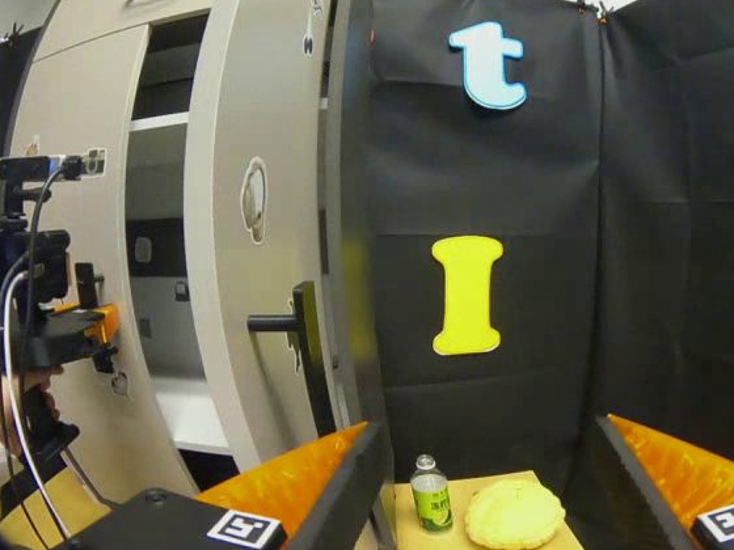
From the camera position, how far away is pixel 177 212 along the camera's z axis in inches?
28.29

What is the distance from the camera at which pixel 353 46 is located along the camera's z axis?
1.525ft

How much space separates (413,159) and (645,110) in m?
0.602

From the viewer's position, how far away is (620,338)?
91.2 cm

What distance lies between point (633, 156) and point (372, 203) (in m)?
0.660

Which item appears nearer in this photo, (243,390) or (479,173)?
(243,390)

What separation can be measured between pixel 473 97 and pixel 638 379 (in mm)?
903

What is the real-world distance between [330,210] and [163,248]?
455 mm

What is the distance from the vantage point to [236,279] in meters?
0.216

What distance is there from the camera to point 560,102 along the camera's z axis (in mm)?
934

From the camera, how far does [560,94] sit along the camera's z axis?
0.932m

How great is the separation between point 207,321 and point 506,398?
984 mm

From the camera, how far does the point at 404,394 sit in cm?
100.0

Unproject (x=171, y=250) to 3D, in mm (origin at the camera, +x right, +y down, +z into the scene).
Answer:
(-370, -41, 727)

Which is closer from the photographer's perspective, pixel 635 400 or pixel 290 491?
pixel 290 491

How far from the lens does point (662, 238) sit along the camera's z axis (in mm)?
775

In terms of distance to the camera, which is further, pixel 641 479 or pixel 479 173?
pixel 479 173

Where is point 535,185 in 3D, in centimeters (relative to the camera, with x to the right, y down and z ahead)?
(40.9, -25.1, 95.1)

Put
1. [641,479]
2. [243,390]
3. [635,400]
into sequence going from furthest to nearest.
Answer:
1. [635,400]
2. [243,390]
3. [641,479]

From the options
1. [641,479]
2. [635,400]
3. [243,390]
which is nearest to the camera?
[641,479]

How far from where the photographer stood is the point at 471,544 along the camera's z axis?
0.626 m

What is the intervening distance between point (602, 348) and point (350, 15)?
103.1cm

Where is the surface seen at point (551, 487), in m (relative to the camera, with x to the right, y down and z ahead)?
(0.499, 0.757, 1.046)
